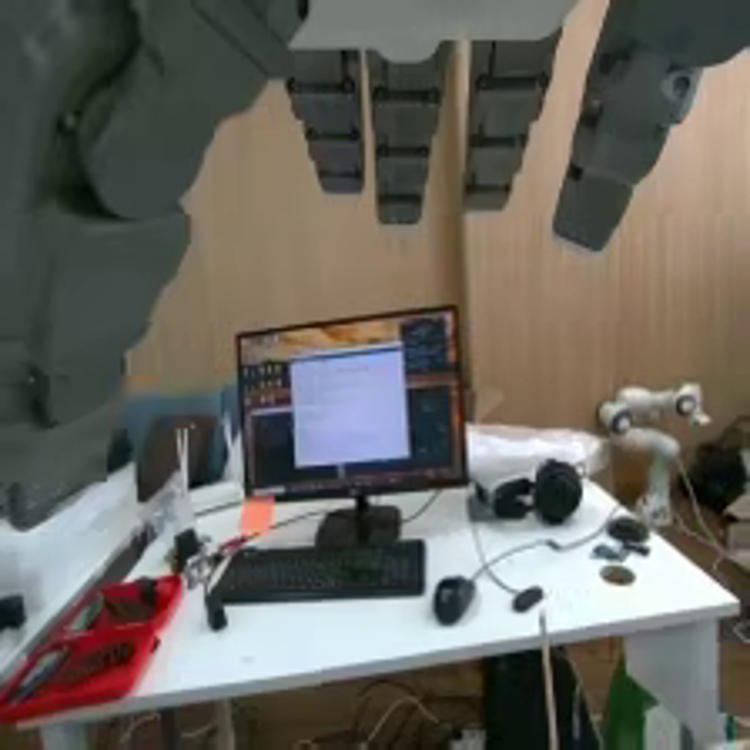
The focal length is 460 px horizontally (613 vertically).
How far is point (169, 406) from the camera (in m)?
2.37
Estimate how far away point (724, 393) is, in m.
2.65
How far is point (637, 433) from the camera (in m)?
2.44
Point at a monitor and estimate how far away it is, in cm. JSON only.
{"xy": [359, 410], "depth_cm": 106.0}
